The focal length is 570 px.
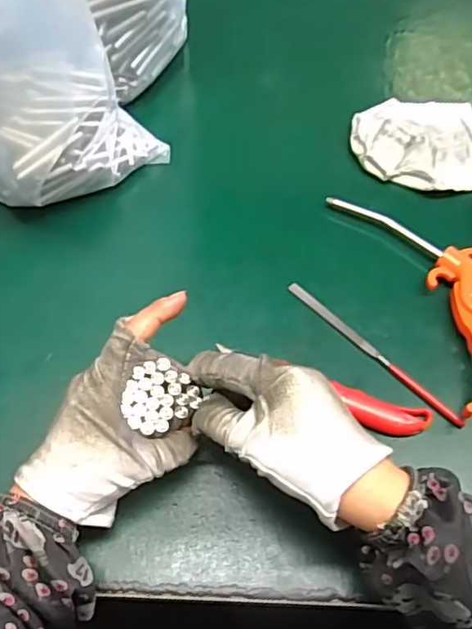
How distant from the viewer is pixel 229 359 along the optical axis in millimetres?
325

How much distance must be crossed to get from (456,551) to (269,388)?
0.395ft

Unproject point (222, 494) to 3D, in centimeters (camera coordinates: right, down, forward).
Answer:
(-0.8, 11.9, 35.7)

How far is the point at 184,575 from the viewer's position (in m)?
0.33

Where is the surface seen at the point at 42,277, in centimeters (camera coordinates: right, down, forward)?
(-14.7, -2.3, 45.1)

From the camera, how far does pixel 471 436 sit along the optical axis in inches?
14.90

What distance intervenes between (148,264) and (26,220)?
4.25 inches

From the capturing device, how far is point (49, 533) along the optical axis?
11.67 inches

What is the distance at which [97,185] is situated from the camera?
1.579 ft

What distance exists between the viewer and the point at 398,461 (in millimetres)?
369

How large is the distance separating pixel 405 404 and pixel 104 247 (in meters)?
0.26

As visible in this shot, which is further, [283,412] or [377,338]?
[377,338]

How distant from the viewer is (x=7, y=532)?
11.12 inches

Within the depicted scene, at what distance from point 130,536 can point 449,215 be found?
0.35 metres

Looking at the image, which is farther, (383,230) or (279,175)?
(279,175)

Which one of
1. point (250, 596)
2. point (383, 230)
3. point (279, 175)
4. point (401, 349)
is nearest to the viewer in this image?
point (250, 596)

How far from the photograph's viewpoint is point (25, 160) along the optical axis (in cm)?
43.4

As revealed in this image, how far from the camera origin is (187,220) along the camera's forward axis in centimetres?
48.7

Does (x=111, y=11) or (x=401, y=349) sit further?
(x=111, y=11)

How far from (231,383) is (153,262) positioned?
17.4 centimetres

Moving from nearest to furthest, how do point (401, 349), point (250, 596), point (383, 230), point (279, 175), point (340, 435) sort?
point (340, 435), point (250, 596), point (401, 349), point (383, 230), point (279, 175)

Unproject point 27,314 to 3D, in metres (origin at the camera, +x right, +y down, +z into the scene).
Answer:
(-0.153, 0.004, 0.432)

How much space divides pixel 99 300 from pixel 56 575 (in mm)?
214
